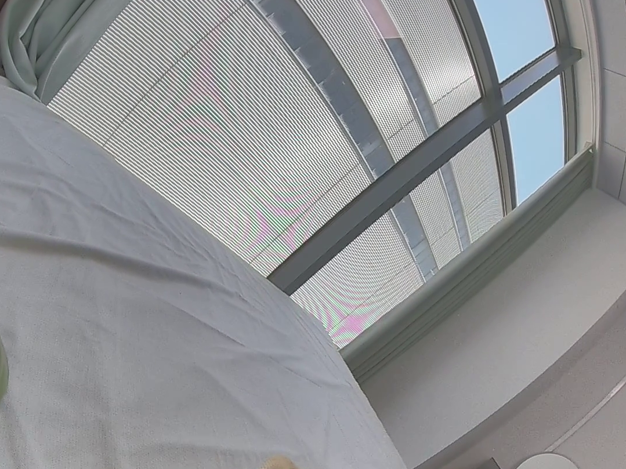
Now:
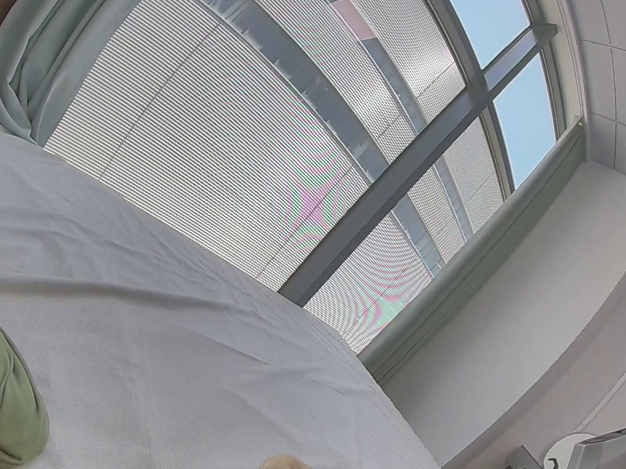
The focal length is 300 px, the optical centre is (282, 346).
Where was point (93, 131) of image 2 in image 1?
[98, 94]
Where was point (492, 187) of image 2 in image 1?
[495, 201]
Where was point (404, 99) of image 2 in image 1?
[420, 103]
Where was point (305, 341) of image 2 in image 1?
[287, 329]
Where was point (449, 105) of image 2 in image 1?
[462, 114]
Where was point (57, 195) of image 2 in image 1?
[53, 154]
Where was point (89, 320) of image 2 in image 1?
[65, 280]
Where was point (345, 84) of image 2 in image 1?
[362, 80]
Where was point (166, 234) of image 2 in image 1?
[159, 206]
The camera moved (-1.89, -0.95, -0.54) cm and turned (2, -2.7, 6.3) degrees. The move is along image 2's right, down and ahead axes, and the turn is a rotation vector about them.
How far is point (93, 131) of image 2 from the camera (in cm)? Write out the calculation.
In image 1: (98, 94)
Lens distortion: too large to triangulate
Depth by eye ≈ 77.4 cm
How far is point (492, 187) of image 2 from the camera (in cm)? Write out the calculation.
In image 1: (495, 201)
Lens distortion: too large to triangulate
Depth by eye ≈ 162.8 cm
